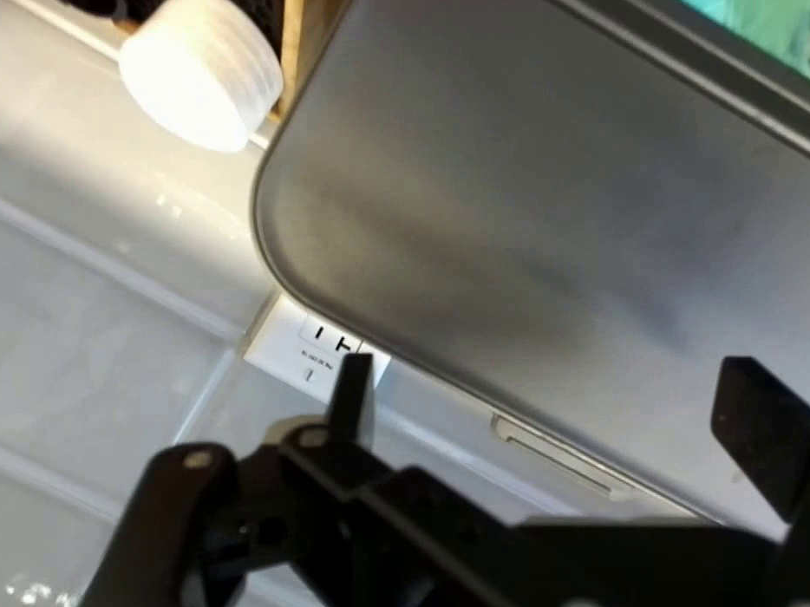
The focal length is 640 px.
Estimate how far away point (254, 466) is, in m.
0.115
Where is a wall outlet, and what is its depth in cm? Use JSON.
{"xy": [300, 346], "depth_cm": 34.3}
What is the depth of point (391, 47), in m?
0.175
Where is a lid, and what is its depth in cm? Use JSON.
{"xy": [578, 203], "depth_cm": 18.0}
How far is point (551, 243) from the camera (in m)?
0.181
